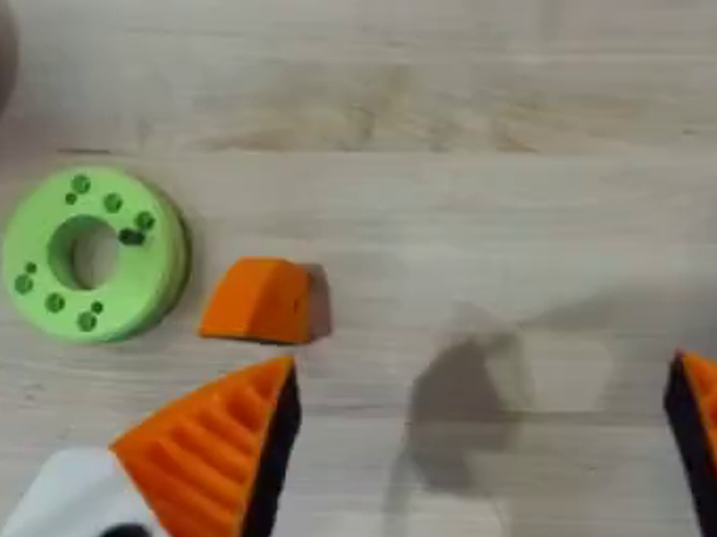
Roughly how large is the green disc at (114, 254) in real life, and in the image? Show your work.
Real size: about 9.1 cm
Edges: (3, 254), (187, 254)
Apparent size = 187 - 3 = 184 px
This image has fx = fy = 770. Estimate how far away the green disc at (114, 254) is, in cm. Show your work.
Distance from the camera = focal length * real size / apparent size = 770 * 9.1 / 184 = 38.1 cm
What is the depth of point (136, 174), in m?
0.405
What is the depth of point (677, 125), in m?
0.389
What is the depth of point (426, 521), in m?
0.388
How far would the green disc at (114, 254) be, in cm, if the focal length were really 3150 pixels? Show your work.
Distance from the camera = focal length * real size / apparent size = 3150 * 9.1 / 184 = 155.8 cm
